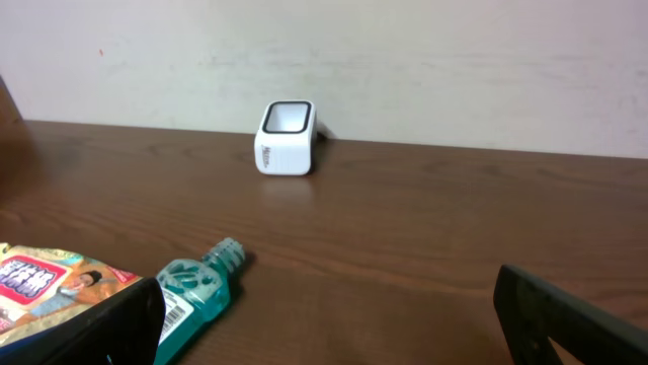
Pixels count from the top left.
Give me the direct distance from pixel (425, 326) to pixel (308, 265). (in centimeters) About 12.8 cm.
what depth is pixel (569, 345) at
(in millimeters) Pixel (569, 345) sits about 68 mm away.
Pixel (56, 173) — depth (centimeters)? About 56.9 cm from the camera.
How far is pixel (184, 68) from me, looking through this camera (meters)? Close to 0.649 m.
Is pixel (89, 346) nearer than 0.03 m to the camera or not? No.
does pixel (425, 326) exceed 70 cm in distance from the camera No.
